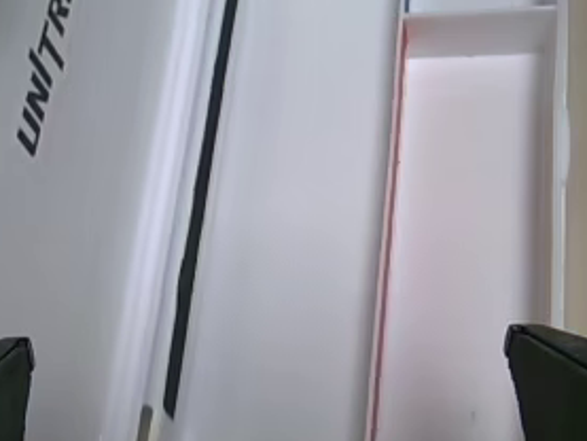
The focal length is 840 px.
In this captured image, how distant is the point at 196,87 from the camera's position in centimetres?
22.1

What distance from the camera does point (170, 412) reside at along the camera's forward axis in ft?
0.61

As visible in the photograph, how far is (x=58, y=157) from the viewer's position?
174 mm

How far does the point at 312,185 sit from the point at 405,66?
0.135ft

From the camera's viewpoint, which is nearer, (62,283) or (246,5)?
(62,283)

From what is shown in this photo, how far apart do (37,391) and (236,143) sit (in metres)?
0.09

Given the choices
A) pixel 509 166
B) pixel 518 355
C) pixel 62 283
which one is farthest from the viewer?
pixel 509 166

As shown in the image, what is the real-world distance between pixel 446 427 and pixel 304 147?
79 millimetres

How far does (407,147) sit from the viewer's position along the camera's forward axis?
8.48 inches

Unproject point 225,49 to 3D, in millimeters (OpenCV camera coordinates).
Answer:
(-19, -46, 233)

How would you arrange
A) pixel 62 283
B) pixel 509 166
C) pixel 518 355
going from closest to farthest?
pixel 518 355, pixel 62 283, pixel 509 166

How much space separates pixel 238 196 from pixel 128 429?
67 mm

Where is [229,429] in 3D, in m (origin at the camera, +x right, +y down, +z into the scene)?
(-0.014, 0.047, 0.186)

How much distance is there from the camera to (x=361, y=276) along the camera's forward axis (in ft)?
0.66

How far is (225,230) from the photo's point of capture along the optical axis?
21.0cm

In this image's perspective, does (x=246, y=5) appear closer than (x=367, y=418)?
No

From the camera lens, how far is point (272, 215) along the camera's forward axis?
0.690ft

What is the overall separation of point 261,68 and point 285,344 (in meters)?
0.08

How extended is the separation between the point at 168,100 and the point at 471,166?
0.251ft

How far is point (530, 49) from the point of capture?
22.3cm

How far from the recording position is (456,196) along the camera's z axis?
207mm

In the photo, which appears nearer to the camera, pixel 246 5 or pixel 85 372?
pixel 85 372

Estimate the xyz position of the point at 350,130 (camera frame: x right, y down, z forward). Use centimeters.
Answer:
(1.4, -2.2, 21.9)
